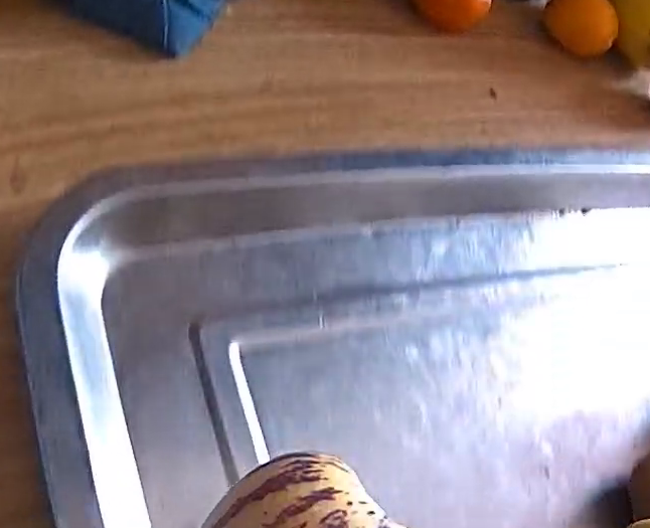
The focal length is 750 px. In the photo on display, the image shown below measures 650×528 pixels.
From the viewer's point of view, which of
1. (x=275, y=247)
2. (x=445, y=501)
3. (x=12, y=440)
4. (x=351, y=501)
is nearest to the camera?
(x=351, y=501)

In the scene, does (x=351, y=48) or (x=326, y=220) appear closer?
(x=326, y=220)

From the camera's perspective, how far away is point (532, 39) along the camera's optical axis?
12.92 inches

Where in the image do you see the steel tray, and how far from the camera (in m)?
[68, 307], 0.178 m

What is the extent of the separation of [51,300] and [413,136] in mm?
145

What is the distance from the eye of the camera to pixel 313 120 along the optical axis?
0.257 metres

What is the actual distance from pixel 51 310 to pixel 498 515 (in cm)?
13.0

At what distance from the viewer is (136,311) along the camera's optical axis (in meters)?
0.194

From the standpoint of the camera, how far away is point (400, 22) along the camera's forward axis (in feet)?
0.995

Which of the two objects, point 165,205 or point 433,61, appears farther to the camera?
point 433,61

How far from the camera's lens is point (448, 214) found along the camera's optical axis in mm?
245

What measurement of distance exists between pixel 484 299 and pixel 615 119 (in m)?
0.139

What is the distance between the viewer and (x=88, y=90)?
23.6 cm

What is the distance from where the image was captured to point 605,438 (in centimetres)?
21.9

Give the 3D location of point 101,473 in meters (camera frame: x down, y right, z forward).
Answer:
(0.046, -0.051, 0.158)

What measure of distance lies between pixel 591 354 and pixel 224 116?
14.5cm

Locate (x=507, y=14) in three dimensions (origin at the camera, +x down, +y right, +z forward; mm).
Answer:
(-120, 85, 333)

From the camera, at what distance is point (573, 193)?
10.41 inches
